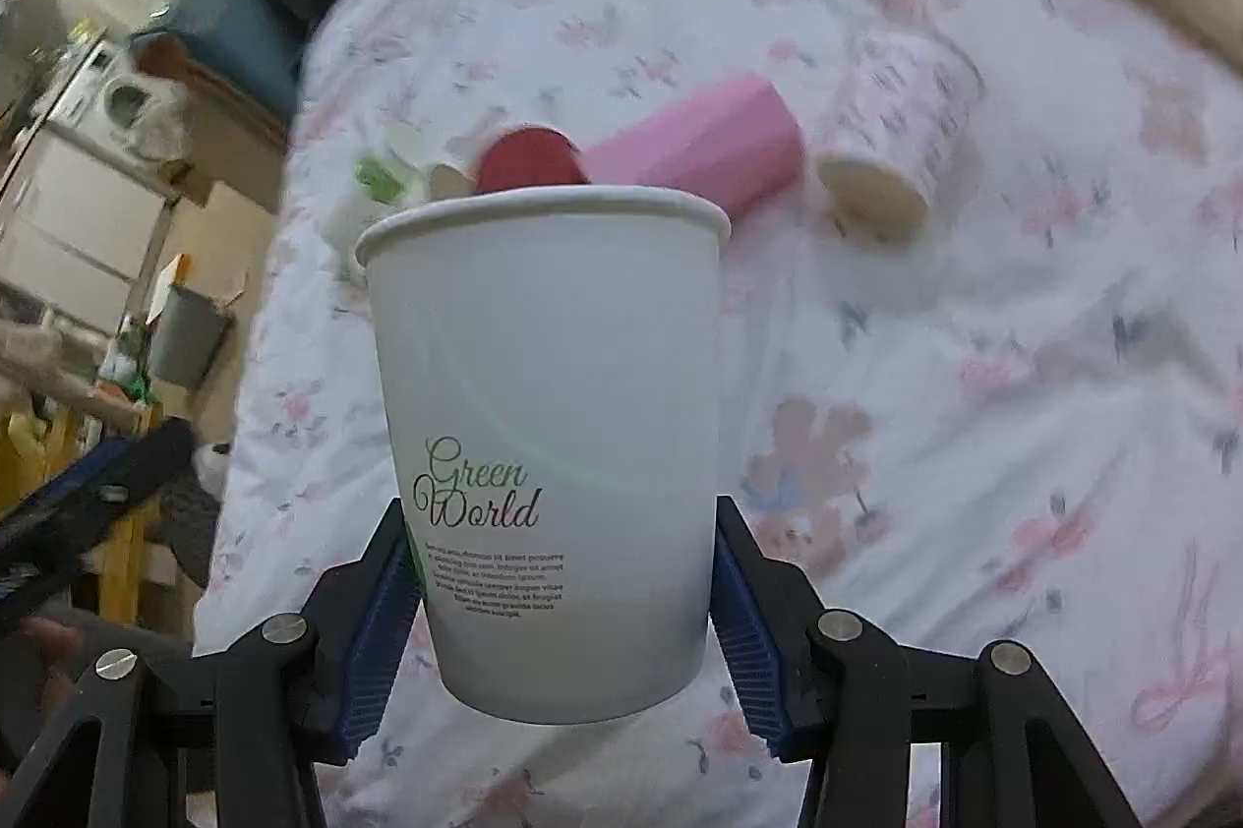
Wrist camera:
(1) Were the photo reflected across its vertical midline, where would the cartoon-print cup @ (911, 90) end up, right or left?
1) right
2) left
Solution: 2)
(2) At a constant speed, which of the white paper cup @ (545, 326) or the cartoon-print cup @ (911, 90) would the camera reach sooner if heading straight for it?
1) the white paper cup
2) the cartoon-print cup
Solution: 1)
(3) Taking min over x of the image's centre point and the cartoon-print cup @ (911, 90), which would be picked, the centre or the object?
1) the object
2) the centre
Solution: 2)
